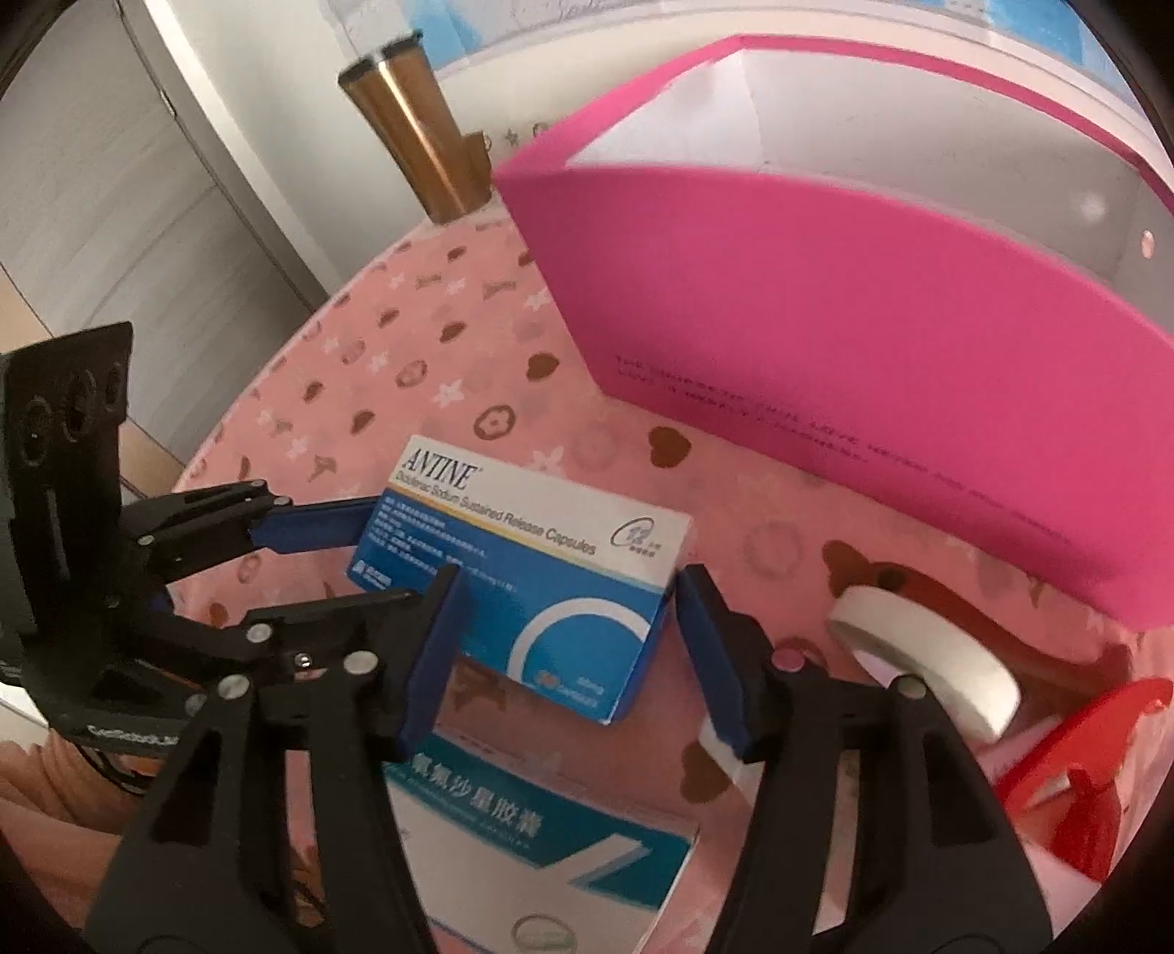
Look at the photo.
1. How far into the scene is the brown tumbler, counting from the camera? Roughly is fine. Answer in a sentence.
The distance between the lens and the brown tumbler is 37 cm.
